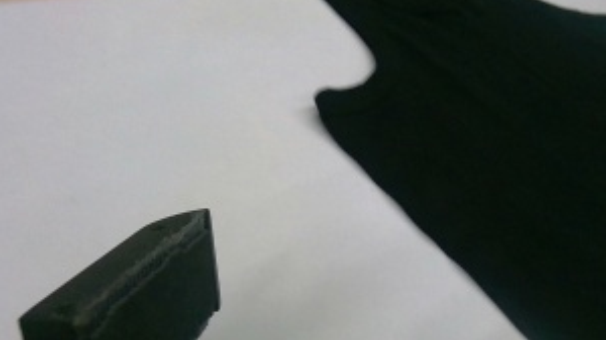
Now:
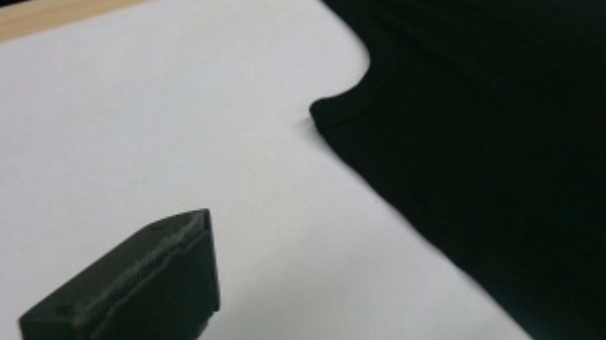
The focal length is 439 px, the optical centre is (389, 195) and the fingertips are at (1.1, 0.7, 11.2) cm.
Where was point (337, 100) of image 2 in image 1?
[342, 95]
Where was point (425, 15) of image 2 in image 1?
[430, 32]
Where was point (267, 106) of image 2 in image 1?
[272, 91]
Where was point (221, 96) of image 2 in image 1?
[226, 77]
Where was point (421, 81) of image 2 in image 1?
[424, 89]
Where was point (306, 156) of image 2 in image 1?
[308, 142]
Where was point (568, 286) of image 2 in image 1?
[562, 288]
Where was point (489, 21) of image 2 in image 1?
[491, 46]
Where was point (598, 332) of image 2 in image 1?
[591, 335]
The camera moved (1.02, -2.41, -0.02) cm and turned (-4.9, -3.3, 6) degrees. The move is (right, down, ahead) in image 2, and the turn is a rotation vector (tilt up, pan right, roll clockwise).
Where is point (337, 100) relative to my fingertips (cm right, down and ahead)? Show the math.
Same point in image 1: (342, 95)
Lens distortion: small
Without the rotation = (342, 95) rotated by (4.9, 3.3, -6) degrees = (354, 60)
Shift in y = 60 - 100 = -40 px
Pixels from centre = 60 - 195 = -135 px
Depth = (focal length * move down - pixels from centre * move ahead) / shift = (439 * (-2.41) - (-135) * (-0.02)) / (-40) = (-1057.99 - 2.7) / (-40) = -1060.69 / (-40) = 26.5 cm
Right of the camera = (x - centre x) * depth / focal length = (337 - 389) * 26.5 / 439 = -3.1 cm
Down from the camera = (y - centre y) * depth / focal length = (100 - 195) * 26.5 / 439 = -5.7 cm
From the fingertips = (right, down, depth) - fingertips = (-3.1, -5.7, 26.5) - (1.1, 0.7, 11.2) = (-4.2, -6.4, 15.3) cm
Between the fingers? no
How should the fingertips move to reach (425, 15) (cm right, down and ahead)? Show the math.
Same point in image 1: (430, 32)
Lens distortion: small
Without the rotation = (430, 32) rotated by (4.9, 3.3, -6) degrees = (438, -18)
Shift in y = -18 - 15 = -33 px
Pixels from centre = -18 - 195 = -213 px
Depth = (focal length * move down - pixels from centre * move ahead) / shift = (439 * (-2.41) - (-213) * (-0.02)) / (-33) = (-1057.99 - 4.26) / (-33) = -1062.25 / (-33) = 32.2 cm
Right of the camera = (x - centre x) * depth / focal length = (425 - 389) * 32.2 / 439 = 2.6 cm
Down from the camera = (y - centre y) * depth / focal length = (15 - 195) * 32.2 / 439 = -13.2 cm
From the fingertips = (right, down, depth) - fingertips = (2.6, -13.2, 32.2) - (1.1, 0.7, 11.2) = (1.5, -13.9, 21.0) cm
Between the fingers? no
